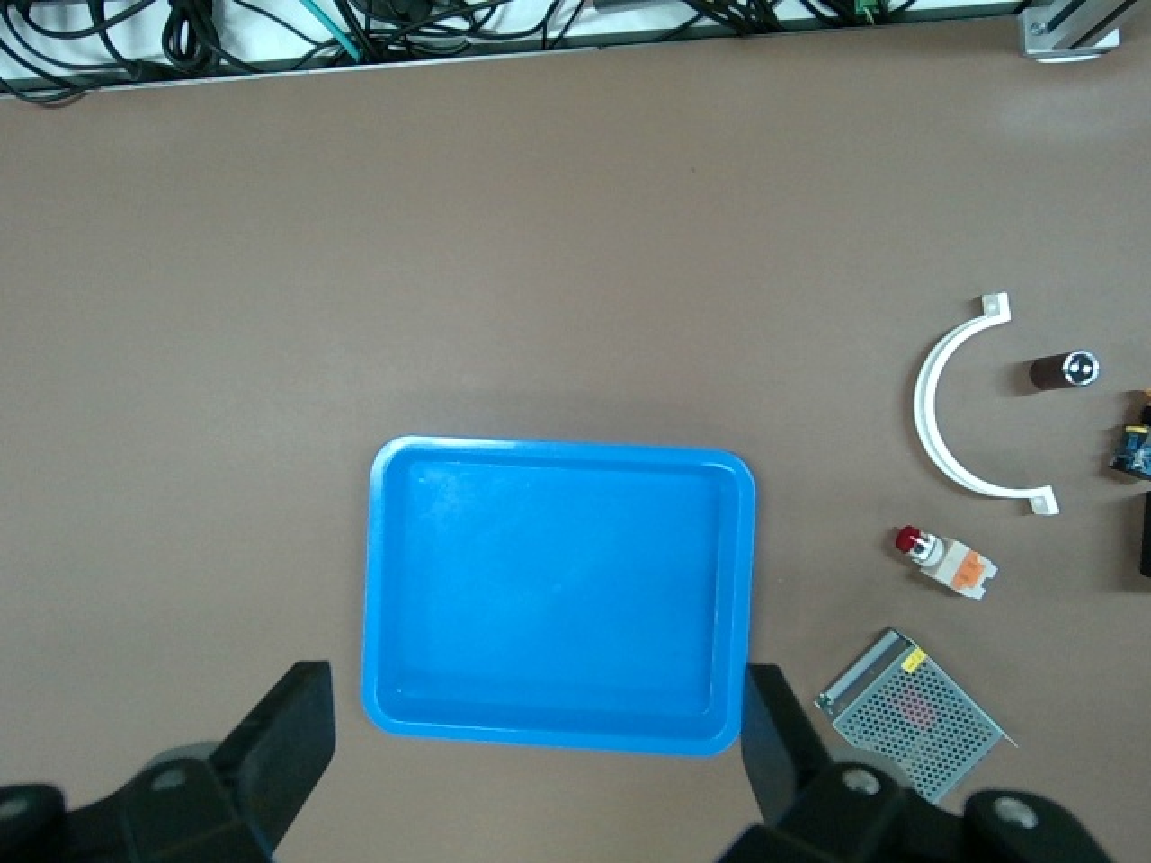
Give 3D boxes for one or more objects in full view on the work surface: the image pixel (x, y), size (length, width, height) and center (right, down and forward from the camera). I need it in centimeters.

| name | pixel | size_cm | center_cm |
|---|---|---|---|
| white bottle | [952, 563] | [8.5, 3.6, 2.6] | [32.0, 11.2, 60.5] |

